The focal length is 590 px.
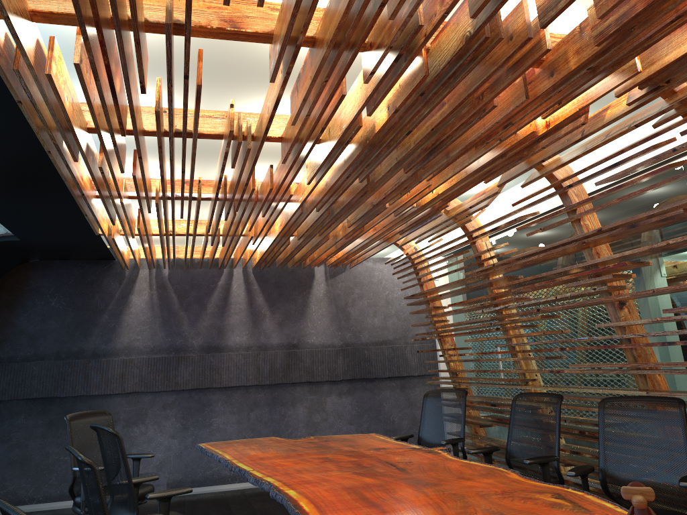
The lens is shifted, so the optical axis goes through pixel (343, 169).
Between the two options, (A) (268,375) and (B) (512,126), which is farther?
(A) (268,375)

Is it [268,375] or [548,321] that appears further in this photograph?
[268,375]

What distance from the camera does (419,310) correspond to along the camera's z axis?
7.43 m

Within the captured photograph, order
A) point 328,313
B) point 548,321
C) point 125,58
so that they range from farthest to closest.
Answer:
1. point 328,313
2. point 548,321
3. point 125,58

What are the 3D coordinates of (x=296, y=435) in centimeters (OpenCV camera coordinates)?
(-66, 371, 821)

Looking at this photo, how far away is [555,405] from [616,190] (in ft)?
6.02

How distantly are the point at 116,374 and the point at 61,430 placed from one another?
89 centimetres

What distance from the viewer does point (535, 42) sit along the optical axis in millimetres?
2894

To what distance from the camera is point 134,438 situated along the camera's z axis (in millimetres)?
7684

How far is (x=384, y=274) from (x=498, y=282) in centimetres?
365

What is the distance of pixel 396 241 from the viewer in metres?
7.15

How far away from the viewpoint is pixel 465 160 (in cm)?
446

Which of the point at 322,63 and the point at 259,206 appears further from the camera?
the point at 259,206

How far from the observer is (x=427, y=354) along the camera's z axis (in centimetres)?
902

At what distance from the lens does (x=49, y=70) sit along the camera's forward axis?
9.15ft

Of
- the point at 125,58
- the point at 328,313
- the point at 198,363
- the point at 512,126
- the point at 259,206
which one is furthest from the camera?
the point at 328,313

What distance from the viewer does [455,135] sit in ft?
12.7

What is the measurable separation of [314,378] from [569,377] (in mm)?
3615

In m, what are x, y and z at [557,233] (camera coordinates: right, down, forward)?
(2.45, 0.74, 6.75)

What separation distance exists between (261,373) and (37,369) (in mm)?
2905

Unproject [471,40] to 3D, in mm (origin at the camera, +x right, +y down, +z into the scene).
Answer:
(584, -589, 2689)

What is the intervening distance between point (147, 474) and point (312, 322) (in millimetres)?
2885

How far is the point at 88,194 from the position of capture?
494 cm
